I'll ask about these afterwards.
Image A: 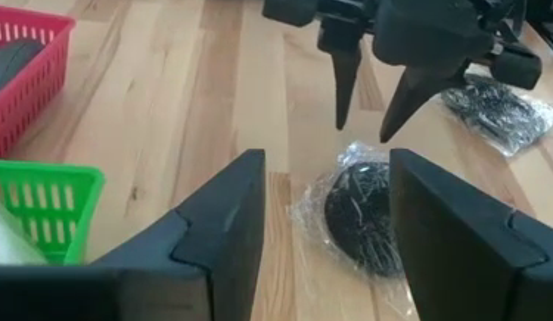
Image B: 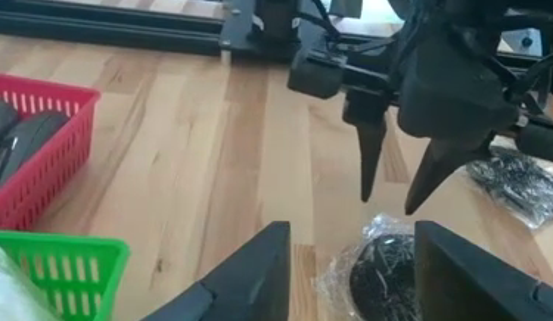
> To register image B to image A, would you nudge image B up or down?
Up
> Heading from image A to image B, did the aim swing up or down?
Up
